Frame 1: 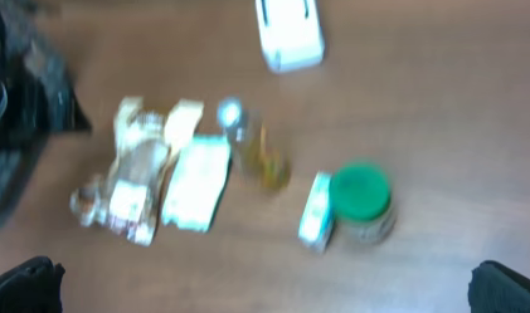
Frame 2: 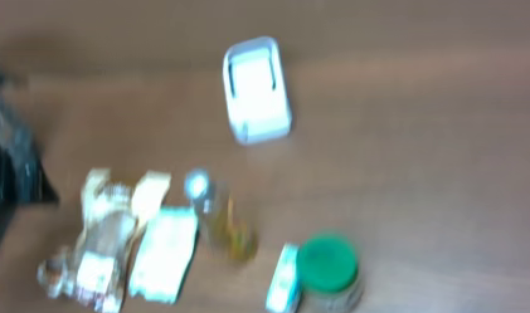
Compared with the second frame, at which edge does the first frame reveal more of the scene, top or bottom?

bottom

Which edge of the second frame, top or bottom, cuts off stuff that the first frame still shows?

bottom

